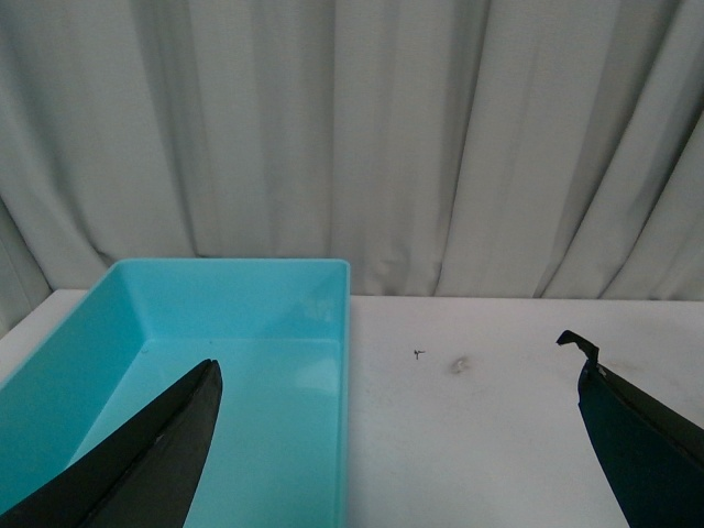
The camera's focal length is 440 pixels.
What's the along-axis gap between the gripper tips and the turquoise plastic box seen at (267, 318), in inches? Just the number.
12
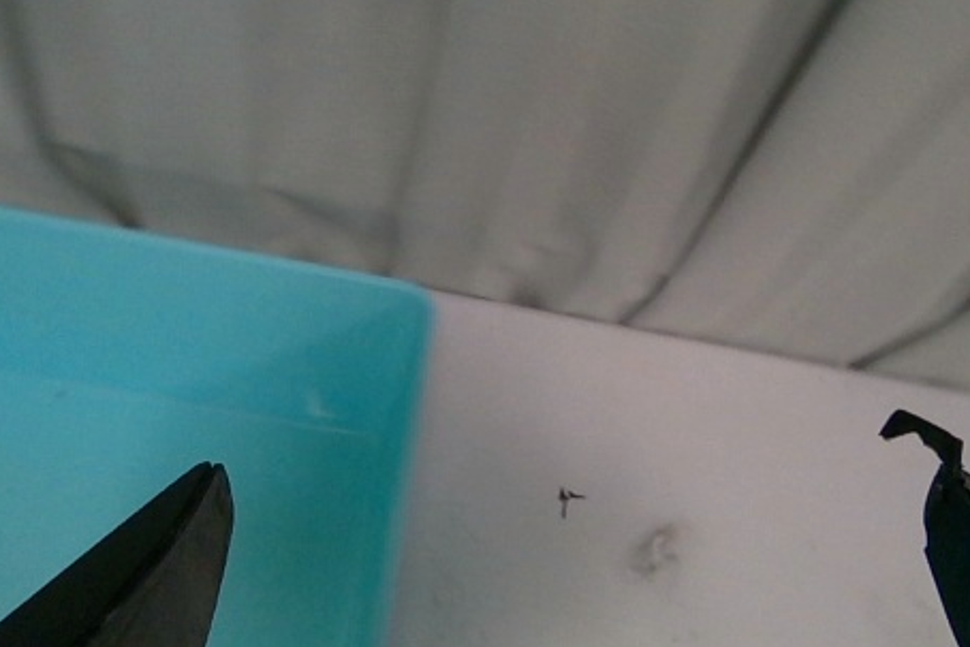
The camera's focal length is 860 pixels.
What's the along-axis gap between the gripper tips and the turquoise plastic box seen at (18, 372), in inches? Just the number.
9
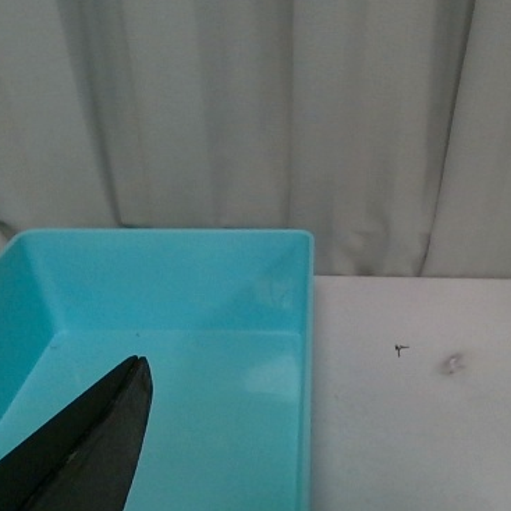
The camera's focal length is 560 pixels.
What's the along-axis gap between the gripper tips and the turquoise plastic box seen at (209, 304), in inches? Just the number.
12
